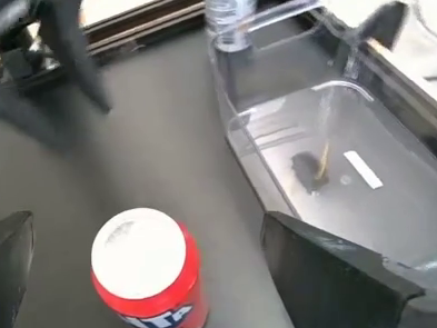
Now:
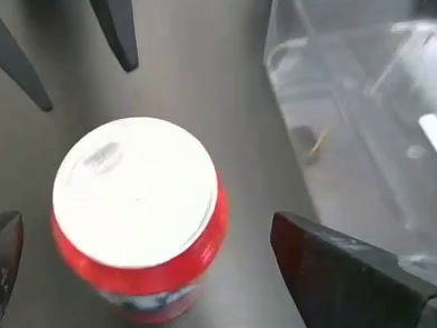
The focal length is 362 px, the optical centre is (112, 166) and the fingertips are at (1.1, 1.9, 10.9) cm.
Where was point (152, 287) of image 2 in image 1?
[161, 307]
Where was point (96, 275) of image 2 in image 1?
[124, 308]
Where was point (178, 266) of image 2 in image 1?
[174, 290]
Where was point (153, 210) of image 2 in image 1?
[153, 260]
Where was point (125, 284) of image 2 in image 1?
[142, 310]
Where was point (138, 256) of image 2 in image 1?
[148, 289]
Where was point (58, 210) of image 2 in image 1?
[96, 269]
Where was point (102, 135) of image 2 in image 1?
[118, 219]
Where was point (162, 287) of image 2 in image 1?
[167, 306]
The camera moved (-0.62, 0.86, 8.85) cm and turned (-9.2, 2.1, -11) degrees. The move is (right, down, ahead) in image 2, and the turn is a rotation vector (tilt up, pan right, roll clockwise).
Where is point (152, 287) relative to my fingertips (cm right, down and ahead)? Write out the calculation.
Match in image 1: (161, 307)
Lens distortion: small
Without the rotation = (161, 307) rotated by (9.2, -2.1, 11) degrees = (125, 249)
Shift in y = 249 - 287 = -38 px
Pixels from centre = 249 - 166 = 83 px
Depth = (focal length * move down - pixels from centre * move ahead) / shift = (362 * 0.86 - 83 * 8.85) / (-38) = (311.32 - 734.55) / (-38) = -423.23 / (-38) = 11.1 cm
Right of the camera = (x - centre x) * depth / focal length = (152 - 112) * 11.1 / 362 = 1.2 cm
Down from the camera = (y - centre y) * depth / focal length = (287 - 166) * 11.1 / 362 = 3.7 cm
From the fingertips = (right, down, depth) - fingertips = (1.2, 3.7, 11.1) - (1.1, 1.9, 10.9) = (0.1, 1.8, 0.2) cm
Between the fingers? no
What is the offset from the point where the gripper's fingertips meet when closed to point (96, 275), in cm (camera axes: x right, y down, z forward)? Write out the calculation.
Match in image 1: (124, 308)
Lens distortion: small
Without the rotation = (124, 308) rotated by (9.2, -2.1, 11) degrees = (90, 243)
Shift in y = 243 - 275 = -32 px
Pixels from centre = 243 - 166 = 77 px
Depth = (focal length * move down - pixels from centre * move ahead) / shift = (362 * 0.86 - 77 * 8.85) / (-32) = (311.32 - 681.45) / (-32) = -370.13 / (-32) = 11.6 cm
Right of the camera = (x - centre x) * depth / focal length = (96 - 112) * 11.6 / 362 = -0.5 cm
Down from the camera = (y - centre y) * depth / focal length = (275 - 166) * 11.6 / 362 = 3.5 cm
From the fingertips = (right, down, depth) - fingertips = (-0.5, 3.5, 11.6) - (1.1, 1.9, 10.9) = (-1.6, 1.6, 0.7) cm
Between the fingers? maybe
